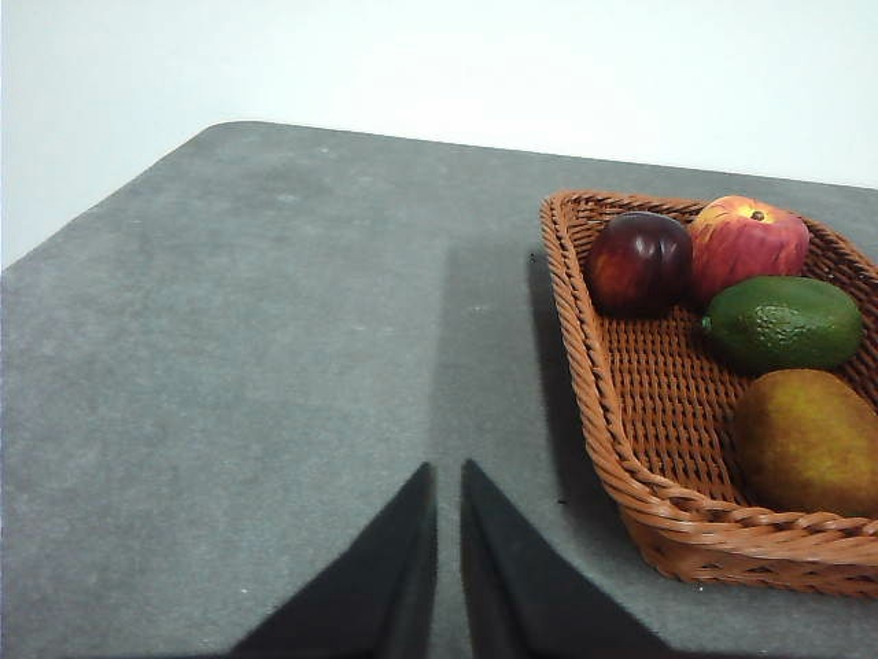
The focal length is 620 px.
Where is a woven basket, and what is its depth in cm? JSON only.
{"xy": [604, 398], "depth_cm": 23.7}
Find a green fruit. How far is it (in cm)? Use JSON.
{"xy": [782, 320], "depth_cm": 32.4}
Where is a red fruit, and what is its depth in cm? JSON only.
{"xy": [744, 240], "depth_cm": 36.2}
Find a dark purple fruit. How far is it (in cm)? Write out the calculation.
Location: (639, 262)
Endpoints: (639, 212), (639, 316)
Apparent span = 316 − 212 = 104 px
Actual span ≈ 6.3 cm
Distance = focal length × actual span ÷ apparent span = 620 × 6.3 ÷ 104 = 37.6 cm
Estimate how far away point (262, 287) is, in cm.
40.0
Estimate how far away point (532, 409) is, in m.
0.323
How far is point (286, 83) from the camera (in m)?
0.671
